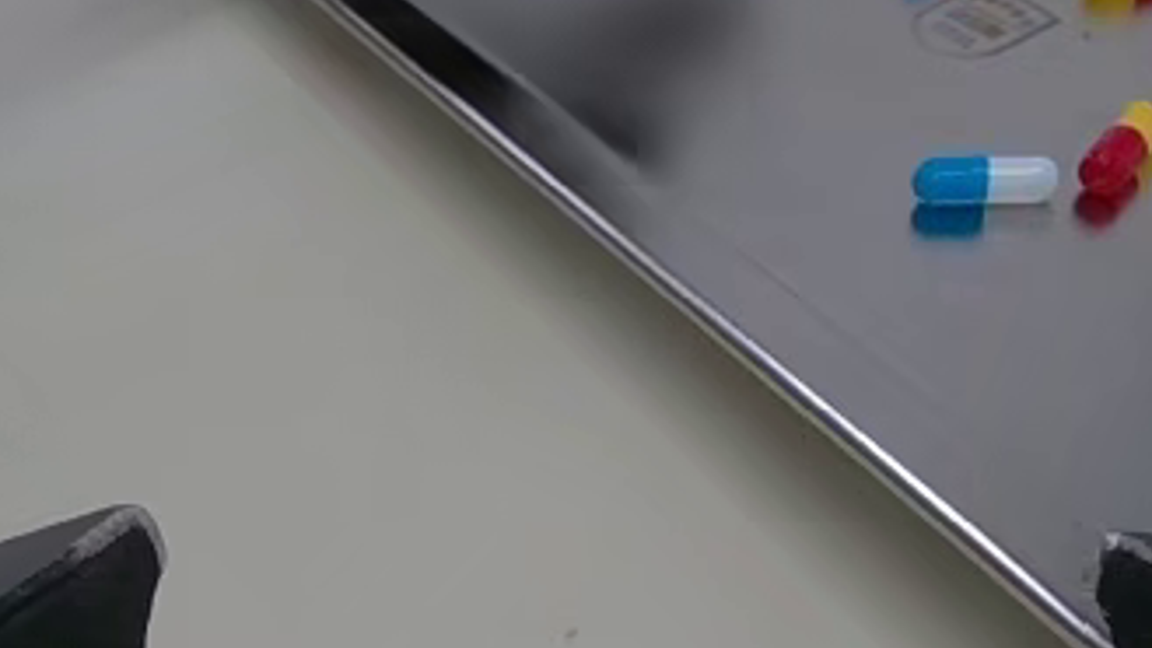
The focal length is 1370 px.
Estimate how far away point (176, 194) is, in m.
0.257
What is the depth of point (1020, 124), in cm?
22.9
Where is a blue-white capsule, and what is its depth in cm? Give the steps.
Pixel: (950, 176)
Edges: (915, 176), (1055, 183)
Size in pixels = √((1055 - 915)² + (183 - 176)²) = 140 px
Real size ≈ 2.2 cm
Depth = focal length · real size / size in pixels = 1370 · 2.2 / 140 = 21.5 cm
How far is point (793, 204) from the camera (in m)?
0.224
